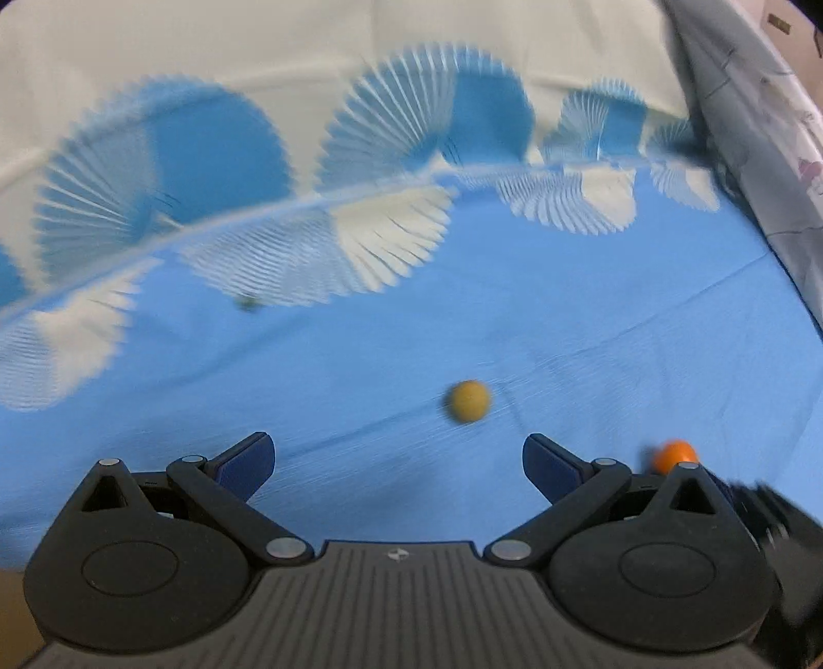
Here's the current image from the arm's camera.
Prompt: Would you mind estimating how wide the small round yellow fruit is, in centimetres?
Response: 2.7 centimetres

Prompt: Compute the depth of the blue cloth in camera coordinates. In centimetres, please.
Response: 30.5 centimetres

